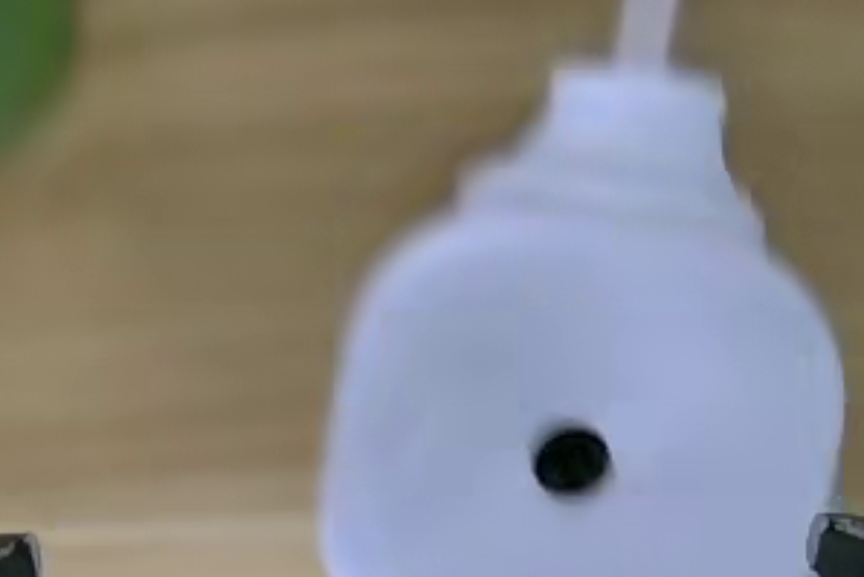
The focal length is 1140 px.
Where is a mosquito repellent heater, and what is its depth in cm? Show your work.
Pixel: (581, 491)
Opposite edges: (371, 277), (842, 379)
Apparent span = √((842 - 371)² + (379 - 277)²) = 482 px
Real span ≈ 5.4 cm
Distance = focal length · real span / apparent span = 1140 · 5.4 / 482 = 12.8 cm
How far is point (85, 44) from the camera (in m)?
0.167
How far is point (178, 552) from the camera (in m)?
0.174
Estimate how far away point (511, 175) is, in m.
0.143
